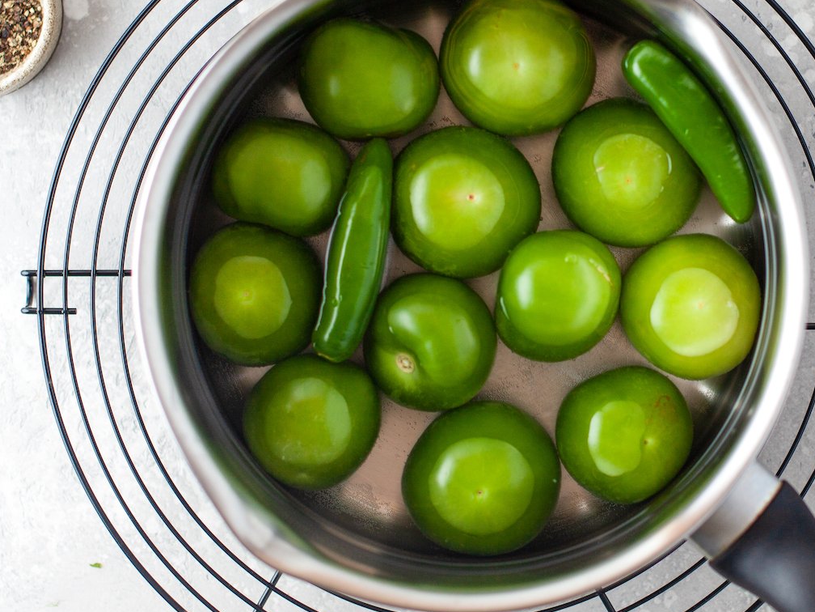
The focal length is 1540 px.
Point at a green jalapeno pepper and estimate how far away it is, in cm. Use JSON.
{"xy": [355, 254], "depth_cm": 45.8}
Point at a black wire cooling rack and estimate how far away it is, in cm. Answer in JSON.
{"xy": [161, 474], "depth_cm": 52.9}
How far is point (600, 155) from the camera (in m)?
0.456
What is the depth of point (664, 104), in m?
0.460
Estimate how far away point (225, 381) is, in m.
0.483
